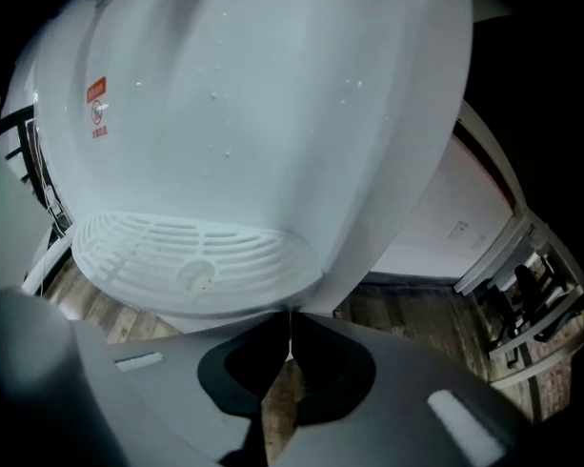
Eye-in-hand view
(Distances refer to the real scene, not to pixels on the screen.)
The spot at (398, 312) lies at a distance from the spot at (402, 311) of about 1.1in.
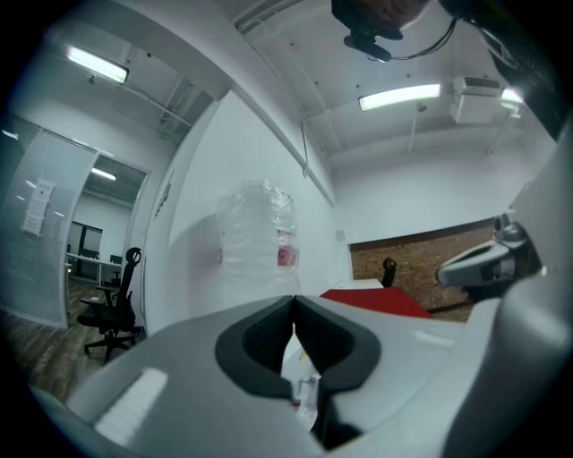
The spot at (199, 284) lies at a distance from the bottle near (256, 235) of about 11.0in.
